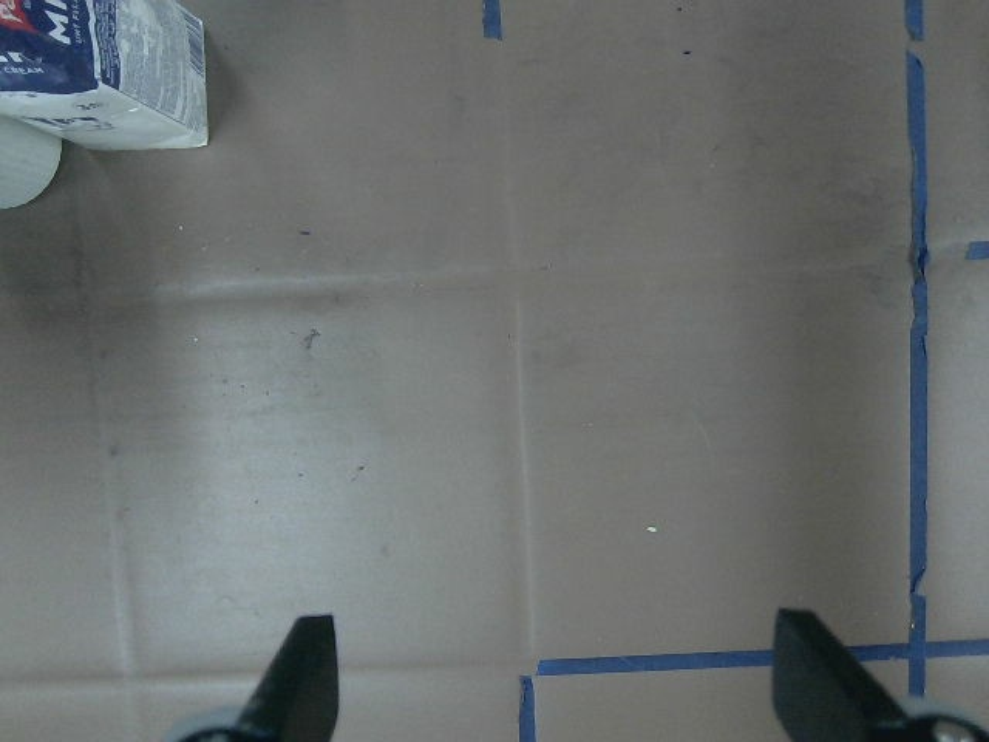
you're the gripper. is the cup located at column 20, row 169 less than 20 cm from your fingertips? Nope
